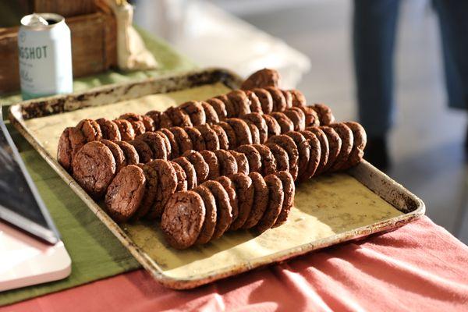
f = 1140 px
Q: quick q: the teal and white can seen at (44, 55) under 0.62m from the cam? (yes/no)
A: no
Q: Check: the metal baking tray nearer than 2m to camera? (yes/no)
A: yes
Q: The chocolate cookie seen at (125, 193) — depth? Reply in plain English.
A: Roughly 1.27m.
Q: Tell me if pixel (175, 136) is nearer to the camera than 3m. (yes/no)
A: yes
